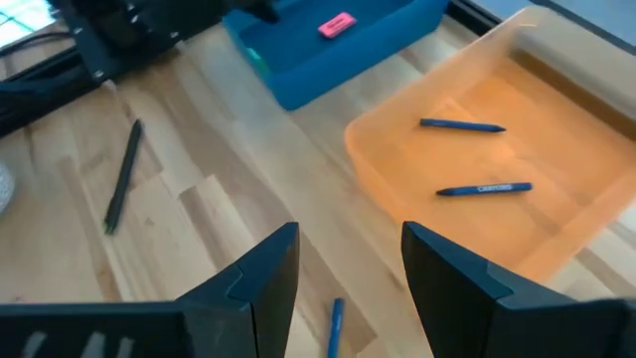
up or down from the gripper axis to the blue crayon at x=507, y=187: Down
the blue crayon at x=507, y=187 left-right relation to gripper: Right
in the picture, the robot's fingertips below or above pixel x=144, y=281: Above
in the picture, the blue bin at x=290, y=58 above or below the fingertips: Above
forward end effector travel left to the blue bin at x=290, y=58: 35.8 cm
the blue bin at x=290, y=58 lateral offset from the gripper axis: Left by 5.7 cm
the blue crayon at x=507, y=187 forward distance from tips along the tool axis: 19.2 cm
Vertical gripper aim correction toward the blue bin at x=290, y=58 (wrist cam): Up
